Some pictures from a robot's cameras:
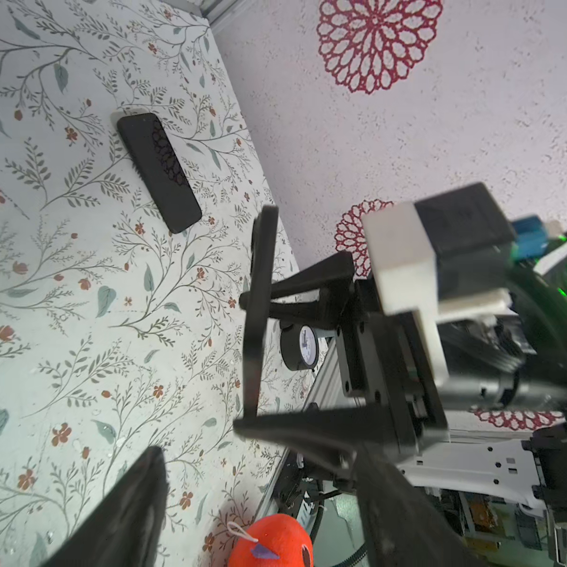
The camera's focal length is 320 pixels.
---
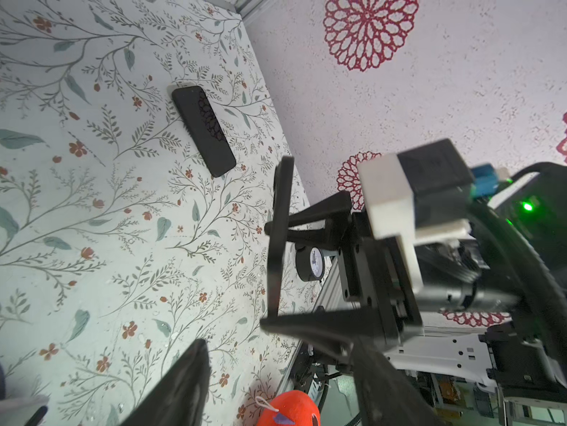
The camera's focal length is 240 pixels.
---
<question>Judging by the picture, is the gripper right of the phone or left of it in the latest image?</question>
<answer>Right</answer>
